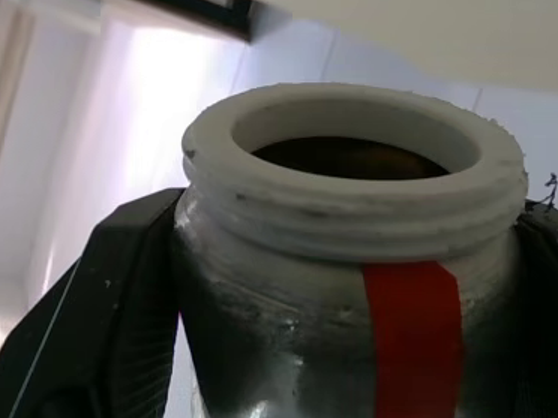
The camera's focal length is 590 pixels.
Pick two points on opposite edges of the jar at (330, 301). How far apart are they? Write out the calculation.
True span ≈ 4.2 cm
Endpoints: (180, 301), (516, 301)
Apparent span = 516 - 180 = 336 px
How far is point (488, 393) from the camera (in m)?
0.073
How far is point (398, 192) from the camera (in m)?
0.063
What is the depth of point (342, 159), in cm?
8.8
